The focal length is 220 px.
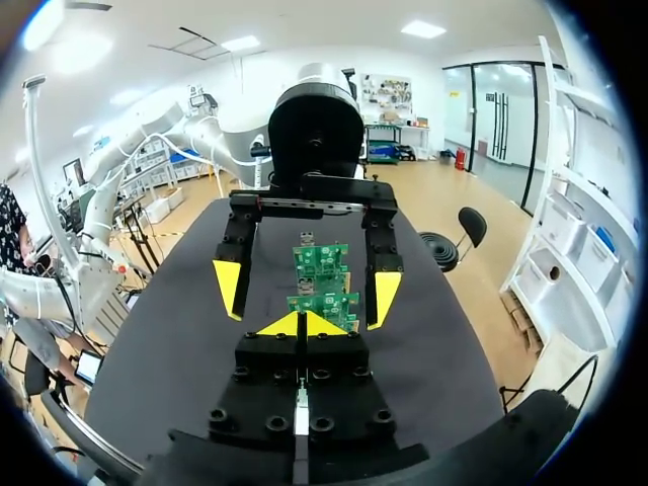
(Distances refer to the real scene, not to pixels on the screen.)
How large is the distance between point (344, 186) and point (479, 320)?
1377 mm

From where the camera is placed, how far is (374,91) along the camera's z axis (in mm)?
3187

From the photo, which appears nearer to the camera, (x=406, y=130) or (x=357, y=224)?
(x=357, y=224)

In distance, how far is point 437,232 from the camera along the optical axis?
1701 mm

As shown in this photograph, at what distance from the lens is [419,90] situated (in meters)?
3.093

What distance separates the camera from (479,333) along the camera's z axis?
2.795 feet

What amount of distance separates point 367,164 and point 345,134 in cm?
360.1

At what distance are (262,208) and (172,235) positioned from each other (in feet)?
8.462

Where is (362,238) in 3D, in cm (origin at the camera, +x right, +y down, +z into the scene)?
(12.7, 0.5, 50.7)

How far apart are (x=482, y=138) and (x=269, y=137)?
15.347 feet

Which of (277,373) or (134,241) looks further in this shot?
(134,241)

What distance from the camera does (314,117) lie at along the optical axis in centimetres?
12.3

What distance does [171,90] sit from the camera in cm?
295.4

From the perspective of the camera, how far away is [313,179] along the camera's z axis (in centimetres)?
16.3

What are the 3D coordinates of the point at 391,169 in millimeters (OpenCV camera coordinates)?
(1317, -1088, 3196)

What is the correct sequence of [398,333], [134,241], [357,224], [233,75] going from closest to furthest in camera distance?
[398,333] < [357,224] < [134,241] < [233,75]

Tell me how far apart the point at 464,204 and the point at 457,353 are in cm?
260.0

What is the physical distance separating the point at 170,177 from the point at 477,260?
203.31 inches

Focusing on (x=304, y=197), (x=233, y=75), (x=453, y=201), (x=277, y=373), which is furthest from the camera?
(x=233, y=75)

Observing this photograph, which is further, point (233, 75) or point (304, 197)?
point (233, 75)

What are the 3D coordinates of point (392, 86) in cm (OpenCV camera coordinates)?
(155.0, -284.0, 310.0)

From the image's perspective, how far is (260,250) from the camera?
1.635 ft

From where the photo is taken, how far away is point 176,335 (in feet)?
0.978
